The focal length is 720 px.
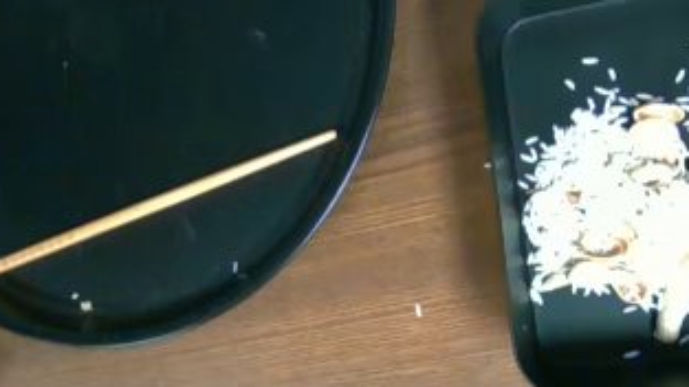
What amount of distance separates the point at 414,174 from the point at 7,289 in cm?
26.1

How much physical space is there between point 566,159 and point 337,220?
11.7 centimetres

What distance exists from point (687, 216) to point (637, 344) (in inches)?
2.49

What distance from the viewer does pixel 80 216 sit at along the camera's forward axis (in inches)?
16.35

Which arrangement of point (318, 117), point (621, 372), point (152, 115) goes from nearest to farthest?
point (621, 372), point (318, 117), point (152, 115)

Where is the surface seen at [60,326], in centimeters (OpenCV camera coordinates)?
(-17.2, 8.0, 41.8)

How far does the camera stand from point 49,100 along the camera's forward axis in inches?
16.58

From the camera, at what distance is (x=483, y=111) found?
0.362 meters

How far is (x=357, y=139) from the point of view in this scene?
14.22 inches

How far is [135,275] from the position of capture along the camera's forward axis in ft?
1.331

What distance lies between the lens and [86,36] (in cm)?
41.5

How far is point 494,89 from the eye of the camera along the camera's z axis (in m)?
0.355

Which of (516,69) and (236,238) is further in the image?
(236,238)

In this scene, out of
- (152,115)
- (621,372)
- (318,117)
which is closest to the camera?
(621,372)

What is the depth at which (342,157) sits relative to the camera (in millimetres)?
367

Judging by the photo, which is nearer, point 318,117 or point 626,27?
point 626,27

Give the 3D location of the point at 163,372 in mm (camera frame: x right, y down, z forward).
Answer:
(-105, 104, 403)

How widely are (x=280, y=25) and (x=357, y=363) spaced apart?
0.184m

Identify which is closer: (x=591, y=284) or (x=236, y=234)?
(x=591, y=284)

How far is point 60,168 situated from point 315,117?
6.33 inches

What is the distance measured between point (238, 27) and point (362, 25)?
0.222 feet

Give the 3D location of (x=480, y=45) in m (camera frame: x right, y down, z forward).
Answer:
(0.064, -0.070, 0.351)

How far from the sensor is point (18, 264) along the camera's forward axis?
426mm
